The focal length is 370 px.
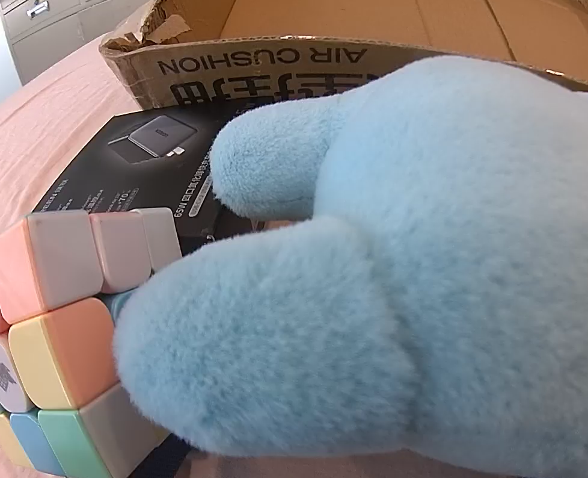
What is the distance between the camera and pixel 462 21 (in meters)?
0.23

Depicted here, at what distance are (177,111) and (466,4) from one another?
25.5cm

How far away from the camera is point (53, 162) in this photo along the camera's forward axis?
28.5 cm

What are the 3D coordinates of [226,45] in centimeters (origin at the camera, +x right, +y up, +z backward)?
(-2.9, 8.0, -13.8)

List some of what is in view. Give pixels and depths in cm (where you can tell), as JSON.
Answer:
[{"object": "blue plush", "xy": [467, 277]}, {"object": "torn-edged cardboard box", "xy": [407, 6], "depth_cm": 24.5}, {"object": "pastel cube", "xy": [46, 337], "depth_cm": 5.8}]

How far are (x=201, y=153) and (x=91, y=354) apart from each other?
0.09m

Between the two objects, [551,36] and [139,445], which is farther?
[551,36]

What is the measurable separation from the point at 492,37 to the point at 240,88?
20.3 centimetres

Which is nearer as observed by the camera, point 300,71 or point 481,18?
point 300,71

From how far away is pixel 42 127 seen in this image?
37.2cm

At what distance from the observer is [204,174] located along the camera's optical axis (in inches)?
5.27

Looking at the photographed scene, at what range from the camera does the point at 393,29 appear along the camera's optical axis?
230mm

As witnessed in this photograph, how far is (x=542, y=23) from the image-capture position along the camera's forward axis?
0.24m

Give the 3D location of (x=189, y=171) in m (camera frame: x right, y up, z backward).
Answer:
(-0.040, 0.026, -0.136)

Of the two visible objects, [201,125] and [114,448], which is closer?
[114,448]

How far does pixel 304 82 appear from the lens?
0.15 metres

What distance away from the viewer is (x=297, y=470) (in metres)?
0.10

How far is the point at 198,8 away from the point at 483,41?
199 mm
